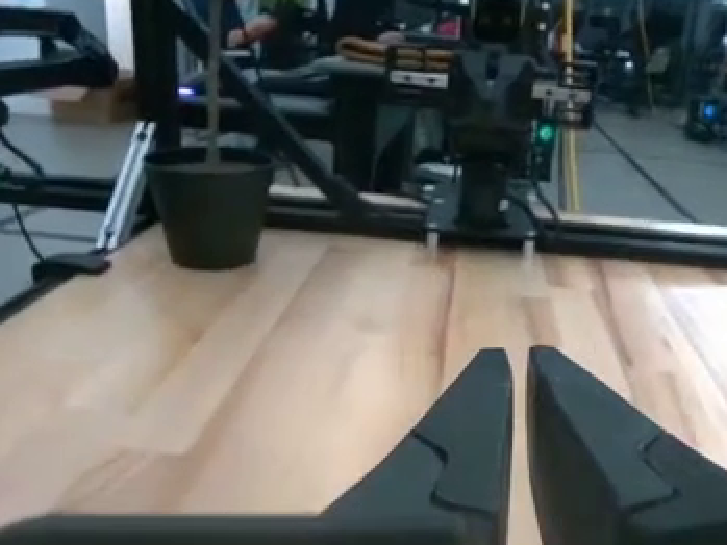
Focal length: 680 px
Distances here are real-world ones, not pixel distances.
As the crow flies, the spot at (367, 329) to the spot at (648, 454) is 49.0 cm.
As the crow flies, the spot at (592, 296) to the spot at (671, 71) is 569.1 cm.
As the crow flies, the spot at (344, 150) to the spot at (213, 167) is 66.3 cm.
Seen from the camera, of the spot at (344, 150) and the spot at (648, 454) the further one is the spot at (344, 150).
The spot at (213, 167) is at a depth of 63.7 cm.
